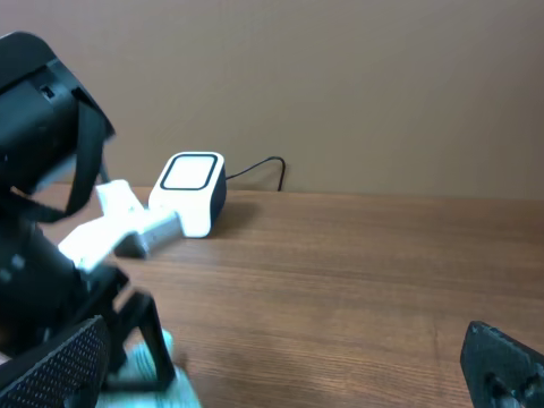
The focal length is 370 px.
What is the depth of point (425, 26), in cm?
50.1
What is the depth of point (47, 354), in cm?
7.2
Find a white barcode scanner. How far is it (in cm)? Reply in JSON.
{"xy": [189, 188], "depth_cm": 50.5}
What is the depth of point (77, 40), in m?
0.599
